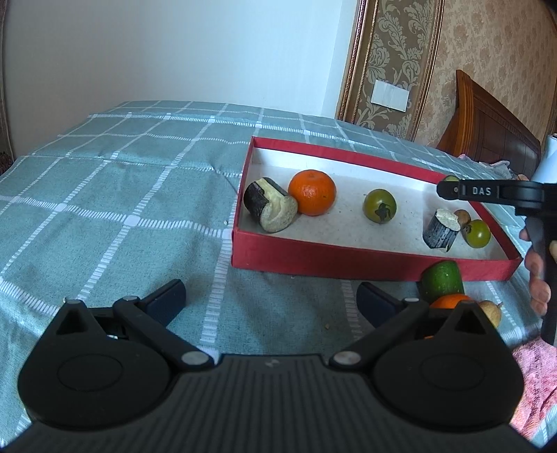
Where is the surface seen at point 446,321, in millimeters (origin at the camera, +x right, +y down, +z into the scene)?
(60, 34, 68)

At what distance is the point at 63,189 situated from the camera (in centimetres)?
21.7

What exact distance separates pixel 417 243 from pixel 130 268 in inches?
10.15

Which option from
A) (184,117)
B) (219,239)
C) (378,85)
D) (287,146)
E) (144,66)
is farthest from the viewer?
(378,85)

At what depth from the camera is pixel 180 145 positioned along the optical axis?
343 millimetres

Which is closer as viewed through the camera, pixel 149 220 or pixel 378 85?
pixel 149 220

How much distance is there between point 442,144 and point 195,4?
1181 millimetres

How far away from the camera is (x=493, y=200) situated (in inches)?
6.16

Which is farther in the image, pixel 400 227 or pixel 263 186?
pixel 400 227

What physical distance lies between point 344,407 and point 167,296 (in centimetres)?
9.9

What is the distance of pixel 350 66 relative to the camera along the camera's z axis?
697mm

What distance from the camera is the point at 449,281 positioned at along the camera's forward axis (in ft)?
0.489

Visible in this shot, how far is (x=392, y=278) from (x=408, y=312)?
0.360ft

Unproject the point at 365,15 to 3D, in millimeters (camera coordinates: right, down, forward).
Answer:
(299, -654, 593)

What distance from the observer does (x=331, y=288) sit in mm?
176

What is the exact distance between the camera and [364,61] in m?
0.697

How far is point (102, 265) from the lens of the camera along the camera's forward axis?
156mm

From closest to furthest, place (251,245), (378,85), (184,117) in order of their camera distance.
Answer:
(251,245) → (184,117) → (378,85)

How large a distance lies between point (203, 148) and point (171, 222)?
0.551 feet

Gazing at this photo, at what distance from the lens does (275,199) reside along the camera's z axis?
19.9cm

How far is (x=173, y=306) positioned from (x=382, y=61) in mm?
940

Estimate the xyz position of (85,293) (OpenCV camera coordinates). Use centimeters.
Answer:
(-12.2, 4.8, 13.3)

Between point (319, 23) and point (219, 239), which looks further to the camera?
point (319, 23)
